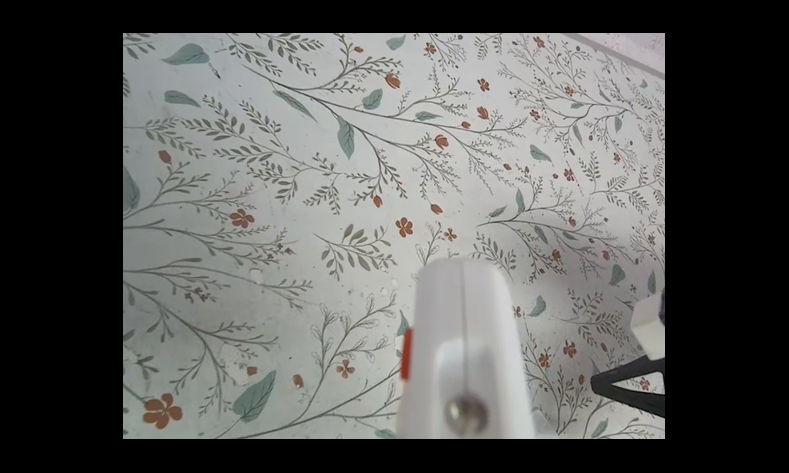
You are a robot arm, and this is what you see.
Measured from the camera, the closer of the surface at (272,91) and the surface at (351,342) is the surface at (351,342).
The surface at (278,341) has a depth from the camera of 12 in.
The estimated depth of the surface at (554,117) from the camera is 20 in.
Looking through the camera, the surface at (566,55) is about 22 in away.
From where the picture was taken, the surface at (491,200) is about 16 in away.
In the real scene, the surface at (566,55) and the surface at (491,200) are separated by 11 in, point to point.
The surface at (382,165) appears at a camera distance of 15 in.
